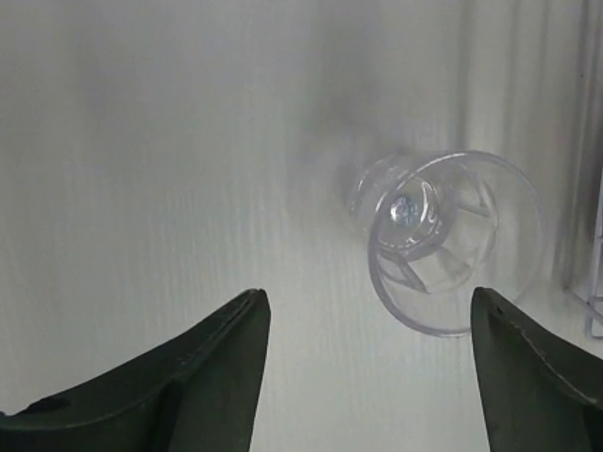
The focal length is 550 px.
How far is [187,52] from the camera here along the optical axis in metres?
0.218

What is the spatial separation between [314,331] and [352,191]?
0.066 metres

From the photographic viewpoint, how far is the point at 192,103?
22.2 centimetres

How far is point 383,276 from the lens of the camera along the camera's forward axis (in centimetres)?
24.8

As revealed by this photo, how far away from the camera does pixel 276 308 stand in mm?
246

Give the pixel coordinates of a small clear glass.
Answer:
[449, 239]

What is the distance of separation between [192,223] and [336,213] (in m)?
0.060

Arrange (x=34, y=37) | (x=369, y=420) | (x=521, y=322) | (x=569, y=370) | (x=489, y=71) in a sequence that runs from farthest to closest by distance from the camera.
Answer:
(x=369, y=420)
(x=489, y=71)
(x=34, y=37)
(x=521, y=322)
(x=569, y=370)

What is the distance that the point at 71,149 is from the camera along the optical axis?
0.221 m

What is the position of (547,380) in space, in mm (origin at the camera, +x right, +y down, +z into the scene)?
(38, 24, 81)

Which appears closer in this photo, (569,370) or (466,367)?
(569,370)

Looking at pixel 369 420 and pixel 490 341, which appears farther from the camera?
pixel 369 420

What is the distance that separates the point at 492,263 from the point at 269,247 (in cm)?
10.6

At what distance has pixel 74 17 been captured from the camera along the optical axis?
21.0 centimetres

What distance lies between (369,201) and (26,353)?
15.5cm

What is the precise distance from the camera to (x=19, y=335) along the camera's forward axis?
23.5 centimetres

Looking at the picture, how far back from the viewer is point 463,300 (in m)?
0.257

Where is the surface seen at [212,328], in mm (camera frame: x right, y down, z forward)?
(-18, 21, 115)
